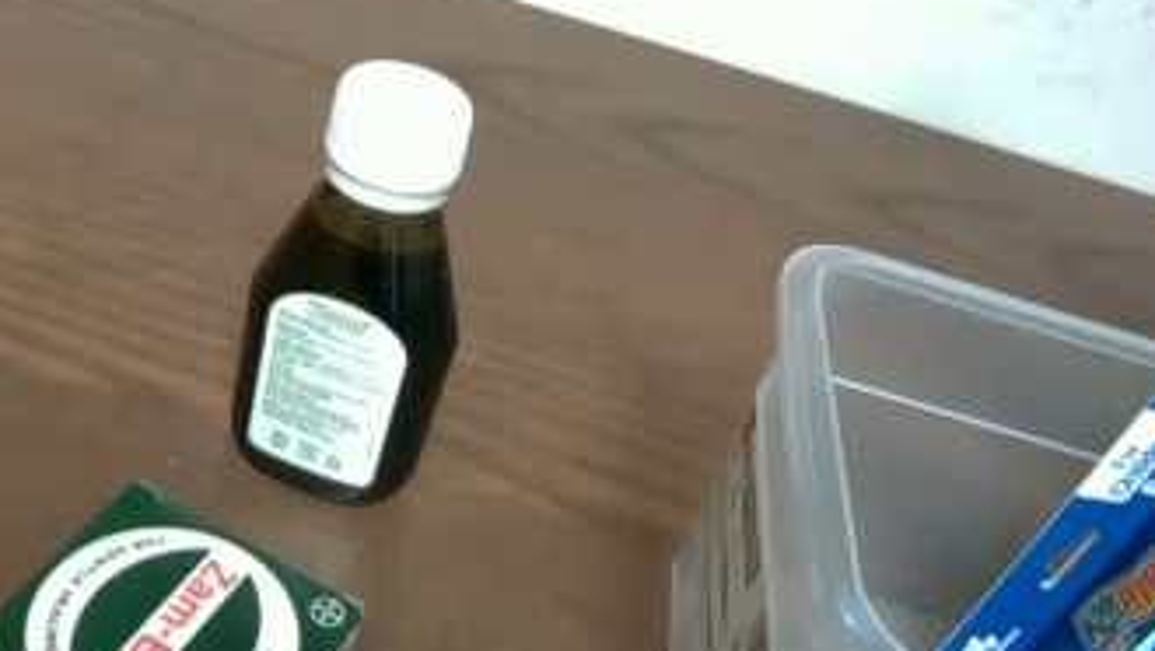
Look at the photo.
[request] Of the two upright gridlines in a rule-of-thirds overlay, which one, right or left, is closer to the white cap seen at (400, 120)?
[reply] left
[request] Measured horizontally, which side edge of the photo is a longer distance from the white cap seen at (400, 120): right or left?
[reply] right
